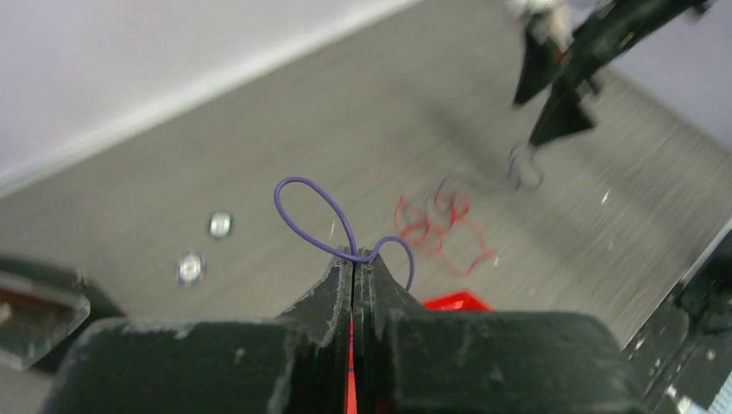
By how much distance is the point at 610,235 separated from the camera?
0.574 metres

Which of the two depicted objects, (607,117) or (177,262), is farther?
(607,117)

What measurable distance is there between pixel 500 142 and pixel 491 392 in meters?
0.666

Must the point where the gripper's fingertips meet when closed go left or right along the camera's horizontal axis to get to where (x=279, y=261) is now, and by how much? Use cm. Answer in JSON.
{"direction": "left", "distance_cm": 11.6}

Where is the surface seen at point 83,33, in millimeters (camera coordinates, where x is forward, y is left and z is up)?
(483, 370, 229)

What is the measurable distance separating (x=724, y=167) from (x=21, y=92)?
110.7 centimetres

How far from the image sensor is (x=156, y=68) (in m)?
0.579

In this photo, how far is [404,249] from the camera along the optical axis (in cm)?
53.7

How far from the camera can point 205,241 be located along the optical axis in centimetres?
52.0

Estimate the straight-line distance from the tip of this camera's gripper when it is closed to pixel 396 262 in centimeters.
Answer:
39.0

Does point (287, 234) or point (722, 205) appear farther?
point (722, 205)

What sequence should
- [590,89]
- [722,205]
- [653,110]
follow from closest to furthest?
[590,89], [722,205], [653,110]

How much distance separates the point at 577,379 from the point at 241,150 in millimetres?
615

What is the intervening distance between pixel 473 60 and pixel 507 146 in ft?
0.695

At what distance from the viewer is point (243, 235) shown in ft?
1.732

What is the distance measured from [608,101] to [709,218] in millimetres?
266

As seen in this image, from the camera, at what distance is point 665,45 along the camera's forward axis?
0.703m

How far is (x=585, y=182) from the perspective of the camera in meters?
0.618

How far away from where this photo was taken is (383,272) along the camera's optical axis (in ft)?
0.365

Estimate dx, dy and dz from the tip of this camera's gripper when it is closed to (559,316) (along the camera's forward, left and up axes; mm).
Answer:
(-115, -21, 8)

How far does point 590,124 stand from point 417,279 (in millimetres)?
289

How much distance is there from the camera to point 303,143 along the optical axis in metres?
0.612

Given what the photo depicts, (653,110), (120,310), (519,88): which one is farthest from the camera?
(653,110)

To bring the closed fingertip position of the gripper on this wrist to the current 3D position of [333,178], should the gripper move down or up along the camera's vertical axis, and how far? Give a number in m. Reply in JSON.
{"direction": "up", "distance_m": 0.065}

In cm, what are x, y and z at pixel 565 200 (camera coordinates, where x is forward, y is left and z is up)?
(59.8, -32.2, 1.2)

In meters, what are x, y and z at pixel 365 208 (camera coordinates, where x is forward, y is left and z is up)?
(0.564, 0.001, -0.001)

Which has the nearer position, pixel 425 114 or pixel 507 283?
pixel 507 283
